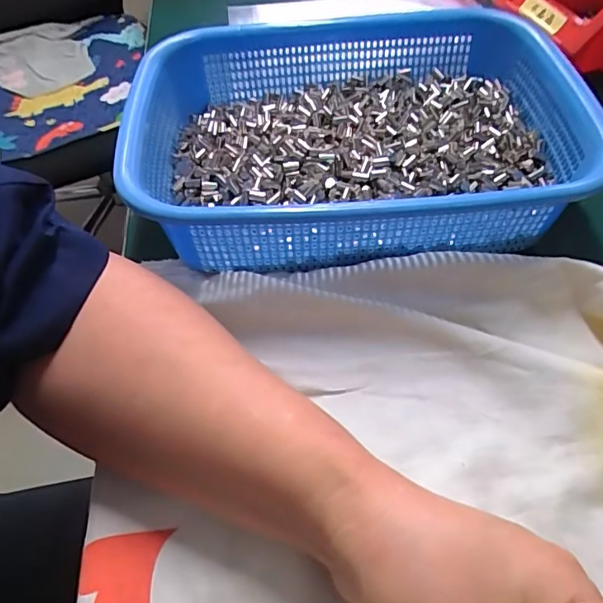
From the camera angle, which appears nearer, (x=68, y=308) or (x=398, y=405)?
(x=68, y=308)

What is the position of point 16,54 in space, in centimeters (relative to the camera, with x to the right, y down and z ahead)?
(-63.5, -55.3, 111.8)

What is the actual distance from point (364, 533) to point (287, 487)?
3.4 centimetres

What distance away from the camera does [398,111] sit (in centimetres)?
36.5

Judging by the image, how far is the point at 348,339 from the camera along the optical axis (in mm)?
290

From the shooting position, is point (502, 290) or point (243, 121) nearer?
point (502, 290)

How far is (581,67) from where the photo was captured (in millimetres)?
415

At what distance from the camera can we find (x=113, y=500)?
0.25 meters

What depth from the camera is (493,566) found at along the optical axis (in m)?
0.16

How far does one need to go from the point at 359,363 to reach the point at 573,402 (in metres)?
0.11

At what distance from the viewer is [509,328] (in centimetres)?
28.3

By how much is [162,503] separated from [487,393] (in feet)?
0.57

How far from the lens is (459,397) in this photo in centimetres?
27.0

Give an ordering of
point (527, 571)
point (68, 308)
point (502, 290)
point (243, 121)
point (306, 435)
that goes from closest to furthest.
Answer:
point (527, 571)
point (306, 435)
point (68, 308)
point (502, 290)
point (243, 121)

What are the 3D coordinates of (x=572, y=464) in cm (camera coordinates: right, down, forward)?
(13.2, 7.9, 24.4)

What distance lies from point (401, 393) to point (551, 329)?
0.09 m

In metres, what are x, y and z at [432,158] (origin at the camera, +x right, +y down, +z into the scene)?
(0.087, -0.095, 0.331)

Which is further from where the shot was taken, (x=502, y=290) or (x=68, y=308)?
(x=502, y=290)

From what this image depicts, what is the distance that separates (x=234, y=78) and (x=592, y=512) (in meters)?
0.37

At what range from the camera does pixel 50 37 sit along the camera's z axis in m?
1.15

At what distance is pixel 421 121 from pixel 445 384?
0.634ft

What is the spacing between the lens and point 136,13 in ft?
3.91

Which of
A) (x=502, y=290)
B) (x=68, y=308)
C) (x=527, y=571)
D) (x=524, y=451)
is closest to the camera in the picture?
(x=527, y=571)
